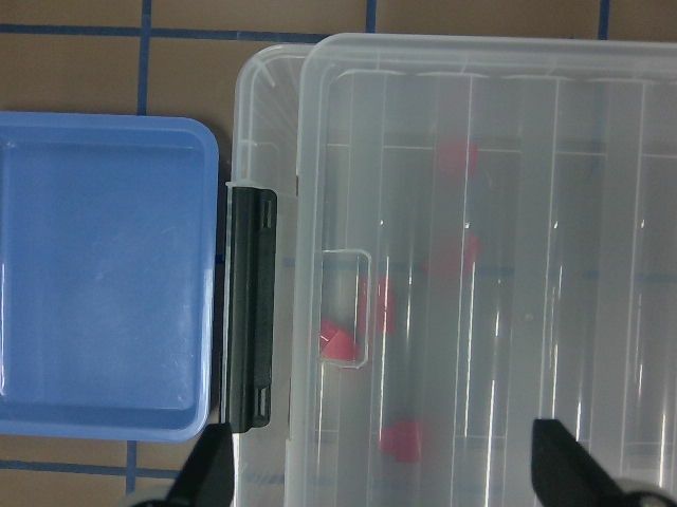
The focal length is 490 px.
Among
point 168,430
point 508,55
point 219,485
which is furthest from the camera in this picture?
point 168,430

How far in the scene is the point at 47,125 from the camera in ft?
1.613

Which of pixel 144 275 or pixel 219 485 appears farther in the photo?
pixel 144 275

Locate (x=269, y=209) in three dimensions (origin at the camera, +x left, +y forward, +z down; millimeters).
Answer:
(53, 348, -31)

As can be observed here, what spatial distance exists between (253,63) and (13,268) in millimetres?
376

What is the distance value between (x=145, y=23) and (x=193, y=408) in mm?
410

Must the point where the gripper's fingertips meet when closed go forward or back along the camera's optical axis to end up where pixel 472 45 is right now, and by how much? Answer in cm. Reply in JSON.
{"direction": "forward", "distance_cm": 14.7}

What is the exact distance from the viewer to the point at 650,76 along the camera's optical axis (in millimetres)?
313

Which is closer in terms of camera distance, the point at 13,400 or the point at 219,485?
the point at 219,485

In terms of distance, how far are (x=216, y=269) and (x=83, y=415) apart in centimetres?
21.1

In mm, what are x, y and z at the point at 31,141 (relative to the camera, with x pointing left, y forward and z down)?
(330, 515, -118)

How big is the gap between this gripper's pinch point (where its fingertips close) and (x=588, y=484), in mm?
66

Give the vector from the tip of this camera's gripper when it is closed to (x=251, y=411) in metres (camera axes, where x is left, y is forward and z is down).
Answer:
(0.078, 0.191, 0.056)

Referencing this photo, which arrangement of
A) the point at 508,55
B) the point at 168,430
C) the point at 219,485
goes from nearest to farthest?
the point at 219,485 → the point at 508,55 → the point at 168,430

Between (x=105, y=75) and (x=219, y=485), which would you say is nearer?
(x=219, y=485)

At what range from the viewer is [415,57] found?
31.9 cm

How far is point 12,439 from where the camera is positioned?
52.8cm

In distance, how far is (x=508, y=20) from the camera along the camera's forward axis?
0.509 m

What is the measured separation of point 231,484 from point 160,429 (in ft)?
1.326

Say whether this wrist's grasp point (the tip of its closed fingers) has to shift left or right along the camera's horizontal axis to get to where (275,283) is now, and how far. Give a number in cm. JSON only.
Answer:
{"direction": "left", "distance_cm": 6.1}

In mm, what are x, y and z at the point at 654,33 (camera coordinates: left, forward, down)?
(-324, 507, -229)

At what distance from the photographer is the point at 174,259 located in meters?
0.519

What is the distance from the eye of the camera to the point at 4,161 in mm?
519

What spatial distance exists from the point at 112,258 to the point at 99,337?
8.6 centimetres

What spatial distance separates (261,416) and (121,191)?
303mm

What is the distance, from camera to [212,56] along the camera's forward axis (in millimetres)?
514

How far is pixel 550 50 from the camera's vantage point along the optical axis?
0.299 m
